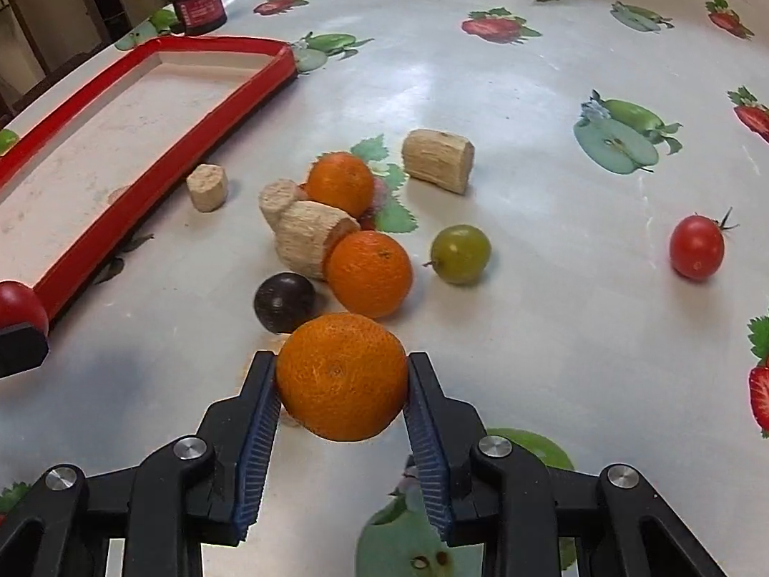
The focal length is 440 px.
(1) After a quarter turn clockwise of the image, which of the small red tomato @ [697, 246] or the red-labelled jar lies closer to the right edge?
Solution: The red-labelled jar
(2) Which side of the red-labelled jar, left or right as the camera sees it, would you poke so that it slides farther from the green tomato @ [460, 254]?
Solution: Right
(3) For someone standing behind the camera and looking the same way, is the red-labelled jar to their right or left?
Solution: Left
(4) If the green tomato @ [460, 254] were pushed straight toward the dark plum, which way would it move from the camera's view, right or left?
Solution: Left
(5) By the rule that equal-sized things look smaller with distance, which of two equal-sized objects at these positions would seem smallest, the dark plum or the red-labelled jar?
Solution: The red-labelled jar
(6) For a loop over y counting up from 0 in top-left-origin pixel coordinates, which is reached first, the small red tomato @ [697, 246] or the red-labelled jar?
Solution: The red-labelled jar
